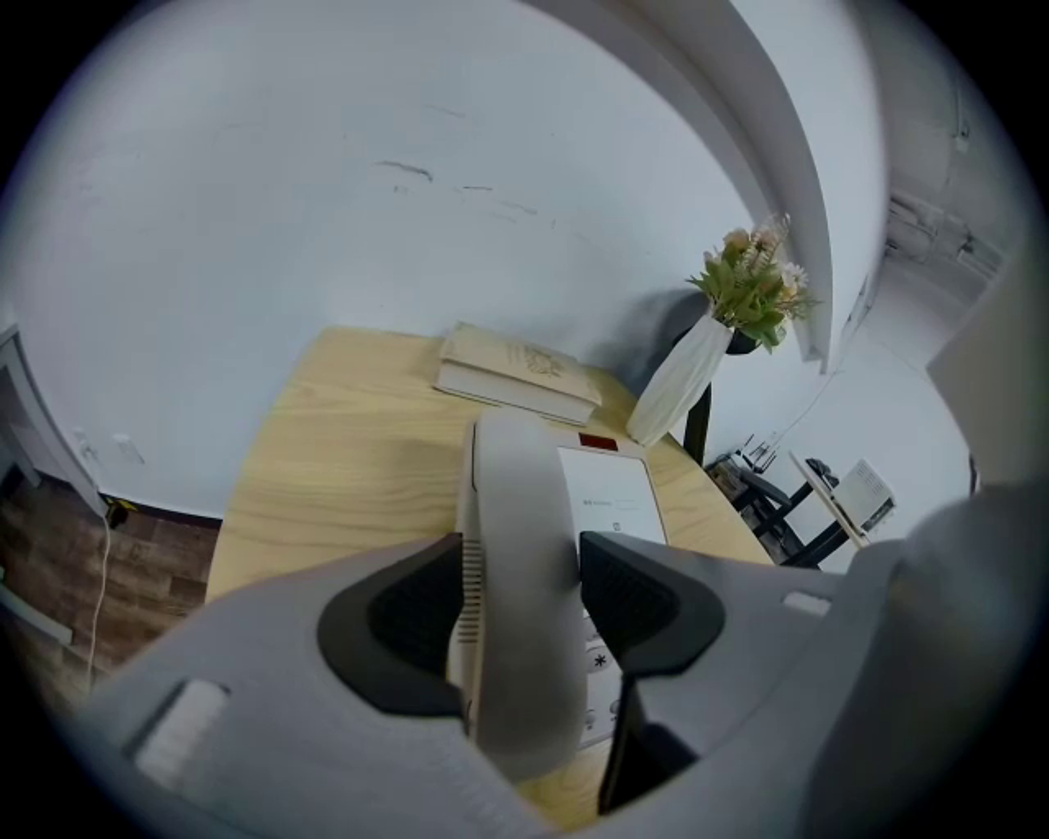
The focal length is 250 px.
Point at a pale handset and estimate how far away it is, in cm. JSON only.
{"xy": [520, 507], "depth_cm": 8.9}
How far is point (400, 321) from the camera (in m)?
0.386
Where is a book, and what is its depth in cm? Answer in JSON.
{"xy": [510, 374], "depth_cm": 30.5}
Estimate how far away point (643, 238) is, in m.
0.418
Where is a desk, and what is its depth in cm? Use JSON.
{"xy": [322, 477], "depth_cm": 16.9}
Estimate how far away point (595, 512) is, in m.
0.168
